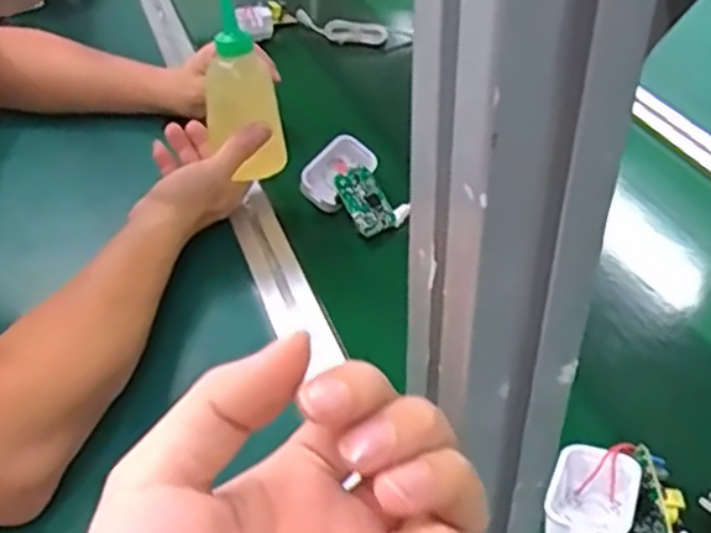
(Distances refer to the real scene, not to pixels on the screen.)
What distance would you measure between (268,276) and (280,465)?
0.413 meters

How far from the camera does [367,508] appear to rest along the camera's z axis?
22.2 cm

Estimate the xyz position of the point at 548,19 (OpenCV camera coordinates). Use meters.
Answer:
(0.039, -0.051, 0.160)

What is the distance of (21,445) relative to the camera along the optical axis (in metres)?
0.450

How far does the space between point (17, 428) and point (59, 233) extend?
0.399 metres

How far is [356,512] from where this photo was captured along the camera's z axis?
221 mm

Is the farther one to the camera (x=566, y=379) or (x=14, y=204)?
(x=14, y=204)

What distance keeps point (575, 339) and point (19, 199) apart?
69.4 cm

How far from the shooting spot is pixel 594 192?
0.640 ft

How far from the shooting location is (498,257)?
19.8 centimetres

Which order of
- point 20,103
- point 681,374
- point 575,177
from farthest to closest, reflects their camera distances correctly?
point 20,103 > point 681,374 > point 575,177

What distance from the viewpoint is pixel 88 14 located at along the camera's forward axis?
1.280m

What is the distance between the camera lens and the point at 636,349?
0.583m

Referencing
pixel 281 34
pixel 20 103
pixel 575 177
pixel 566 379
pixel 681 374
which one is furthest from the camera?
pixel 281 34

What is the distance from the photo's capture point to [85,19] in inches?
50.87

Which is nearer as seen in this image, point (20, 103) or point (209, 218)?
point (209, 218)

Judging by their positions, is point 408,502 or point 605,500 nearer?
point 408,502

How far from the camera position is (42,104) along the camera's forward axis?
35.45 inches

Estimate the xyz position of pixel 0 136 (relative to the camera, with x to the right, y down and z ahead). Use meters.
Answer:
(-0.380, -0.139, 0.834)

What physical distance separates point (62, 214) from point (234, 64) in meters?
0.292

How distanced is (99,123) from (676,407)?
680mm

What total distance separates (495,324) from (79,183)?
725mm

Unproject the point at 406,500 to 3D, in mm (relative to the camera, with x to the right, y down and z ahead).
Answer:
(13, 60, 199)
